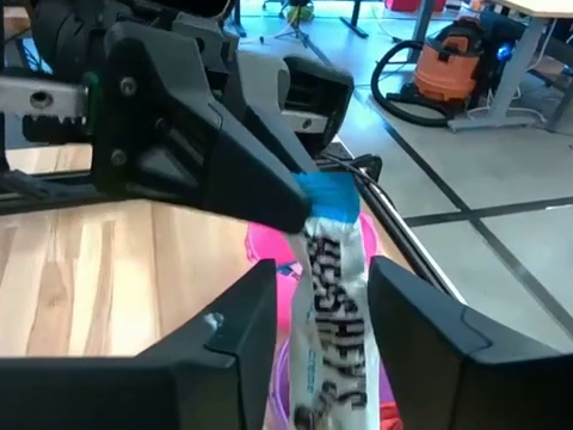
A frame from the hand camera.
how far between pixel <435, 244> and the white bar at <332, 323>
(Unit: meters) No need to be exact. It's about 1.88 meters.
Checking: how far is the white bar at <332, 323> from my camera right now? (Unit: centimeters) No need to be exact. That's 11 centimeters.
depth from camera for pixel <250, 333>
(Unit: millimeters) 64 millimeters from the camera.
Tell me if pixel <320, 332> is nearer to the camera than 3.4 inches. nope
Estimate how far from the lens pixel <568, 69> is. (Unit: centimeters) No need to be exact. The camera is 293 centimeters from pixel <568, 69>.
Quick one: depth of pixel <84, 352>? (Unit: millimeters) It's roughly 430 millimeters from the lens.
